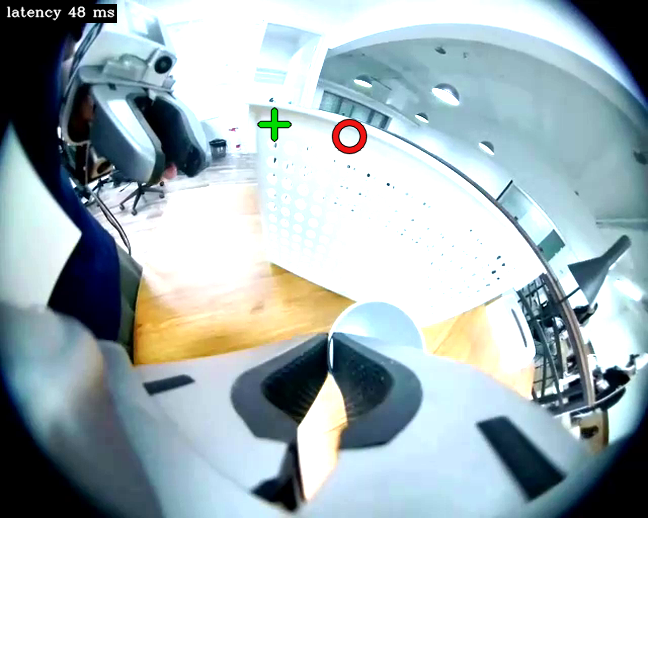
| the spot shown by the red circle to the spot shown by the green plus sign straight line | 2 inches. |
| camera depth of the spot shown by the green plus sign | 3 inches. |
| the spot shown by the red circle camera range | 3 inches. |
